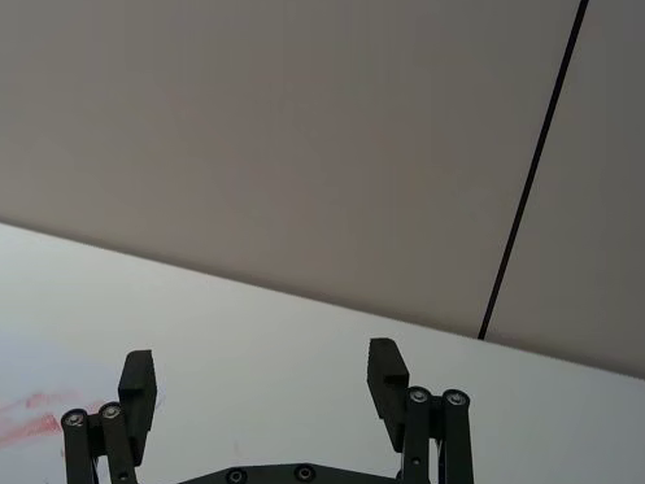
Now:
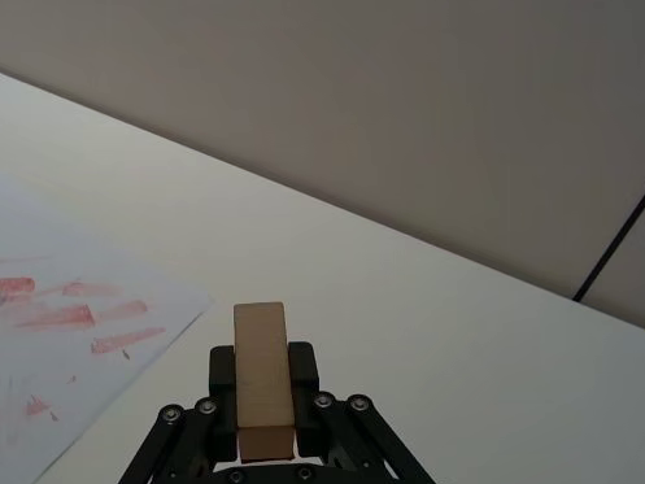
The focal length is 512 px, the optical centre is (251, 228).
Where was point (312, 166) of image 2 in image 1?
[241, 255]
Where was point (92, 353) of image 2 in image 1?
[62, 458]
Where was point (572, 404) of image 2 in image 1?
[490, 427]
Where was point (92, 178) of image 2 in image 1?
[41, 294]
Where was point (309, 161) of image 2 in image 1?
[238, 251]
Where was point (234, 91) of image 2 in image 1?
[163, 199]
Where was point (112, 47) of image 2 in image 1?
[47, 172]
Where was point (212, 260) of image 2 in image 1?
[162, 353]
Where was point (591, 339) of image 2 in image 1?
[497, 368]
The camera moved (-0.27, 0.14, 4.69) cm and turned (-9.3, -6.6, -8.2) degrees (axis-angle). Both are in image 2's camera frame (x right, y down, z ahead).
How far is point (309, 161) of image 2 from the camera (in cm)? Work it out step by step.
In image 1: (238, 251)
Lens distortion: small
With the camera's turn undone = (238, 251) rotated by (9.3, 6.6, 8.2) degrees = (300, 170)
Parallax in x = 300 - 309 = -9 px, too small to triangulate
Depth ~ 39.9 cm
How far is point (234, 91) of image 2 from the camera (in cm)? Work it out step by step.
In image 1: (163, 199)
Lens distortion: small
With the camera's turn undone = (163, 199) rotated by (9.3, 6.6, 8.2) degrees = (232, 107)
Parallax in y = 107 - 91 = 16 px
Pixels from centre = 107 - 228 = -121 px
Depth = (focal length * move down - pixels from centre * move ahead) / parallax = (512 * 0.14 - (-121) * 4.69) / 16 = (71.68 - (-567.49)) / 16 = 639.17 / 16 = 39.9 cm
